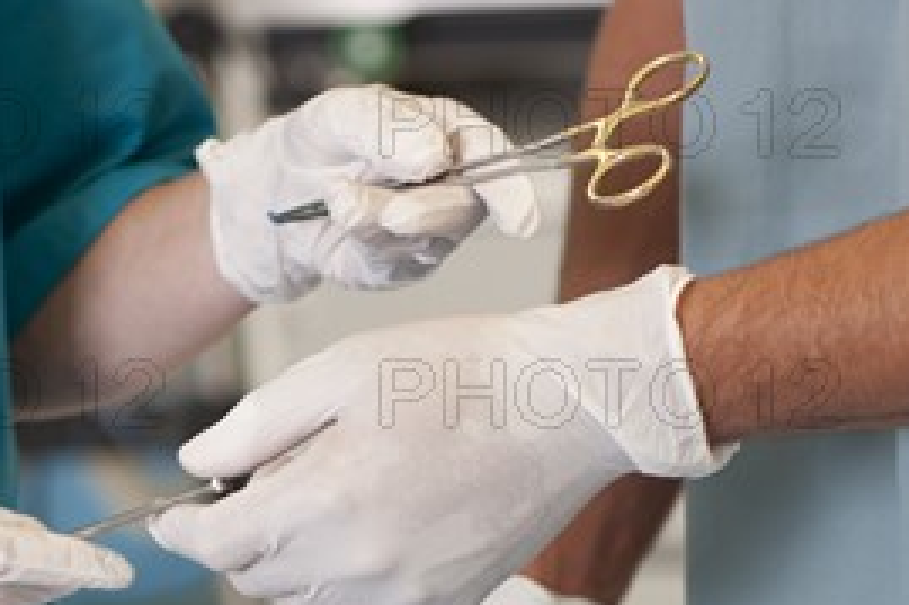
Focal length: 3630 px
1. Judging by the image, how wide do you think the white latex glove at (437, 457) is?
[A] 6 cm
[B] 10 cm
B
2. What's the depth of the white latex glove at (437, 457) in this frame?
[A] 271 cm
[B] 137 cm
B
